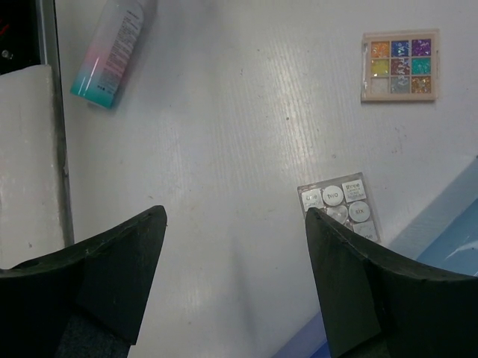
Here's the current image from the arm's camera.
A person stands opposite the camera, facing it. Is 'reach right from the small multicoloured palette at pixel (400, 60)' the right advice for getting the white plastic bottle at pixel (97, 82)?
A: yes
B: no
A
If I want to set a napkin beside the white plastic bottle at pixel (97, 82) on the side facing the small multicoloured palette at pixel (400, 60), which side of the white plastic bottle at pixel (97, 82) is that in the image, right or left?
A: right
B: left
A
